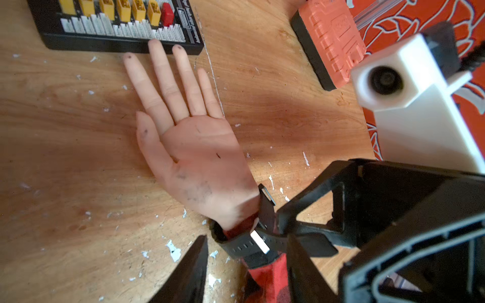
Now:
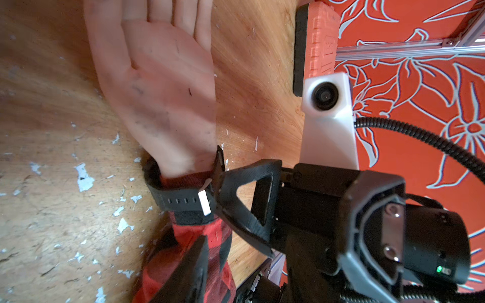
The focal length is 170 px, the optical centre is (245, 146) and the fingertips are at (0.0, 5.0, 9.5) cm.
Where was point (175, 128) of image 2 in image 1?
[216, 189]
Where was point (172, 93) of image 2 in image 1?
[205, 164]
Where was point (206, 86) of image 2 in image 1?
[229, 143]
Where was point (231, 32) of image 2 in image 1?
[237, 84]
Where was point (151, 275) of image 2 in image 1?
out of view
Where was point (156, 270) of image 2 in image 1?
out of view
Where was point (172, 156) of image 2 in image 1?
[223, 211]
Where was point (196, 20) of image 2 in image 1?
[204, 102]
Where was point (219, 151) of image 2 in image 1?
[263, 189]
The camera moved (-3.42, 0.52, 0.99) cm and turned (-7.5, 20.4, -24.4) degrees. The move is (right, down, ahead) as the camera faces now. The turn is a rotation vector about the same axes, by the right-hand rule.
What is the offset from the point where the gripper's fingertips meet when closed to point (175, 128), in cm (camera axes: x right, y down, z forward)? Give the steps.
Same point in image 1: (216, 189)
Lens distortion: small
Without the rotation = (216, 189) rotated by (7.5, -20.4, 24.4) degrees = (136, 139)
Shift in x = 136 − 175 = -39 px
Pixels from centre = 136 − 245 = -109 px
Depth = (focal length × move right − pixels from centre × move ahead) / shift = (170 × (-3.42) − (-109) × 0.99) / (-39) = (-581.4 − (-107.91)) / (-39) = -473.49 / (-39) = 12.1 cm
Right of the camera = (x − centre x) × depth / focal length = (175 − 245) × 12.1 / 170 = -5.0 cm
Down from the camera = (y − centre y) × depth / focal length = (128 − 146) × 12.1 / 170 = -1.3 cm
From the fingertips = (right, down, depth) − fingertips = (-5.0, -1.3, 12.1) − (0.0, 5.0, 9.5) = (-5.0, -6.3, 2.6) cm
Between the fingers? no
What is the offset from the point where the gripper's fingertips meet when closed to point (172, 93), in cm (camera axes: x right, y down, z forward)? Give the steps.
Same point in image 1: (205, 164)
Lens distortion: small
Without the rotation = (205, 164) rotated by (7.5, -20.4, 24.4) degrees = (134, 108)
Shift in x = 134 − 172 = -38 px
Pixels from centre = 134 − 245 = -111 px
Depth = (focal length × move right − pixels from centre × move ahead) / shift = (170 × (-3.42) − (-111) × 0.99) / (-38) = (-581.4 − (-109.89)) / (-38) = -471.51 / (-38) = 12.4 cm
Right of the camera ≈ -5.3 cm
Down from the camera ≈ -3.6 cm
From the fingertips = (right, down, depth) − fingertips = (-5.3, -3.6, 12.4) − (0.0, 5.0, 9.5) = (-5.3, -8.6, 2.9) cm
Between the fingers? no
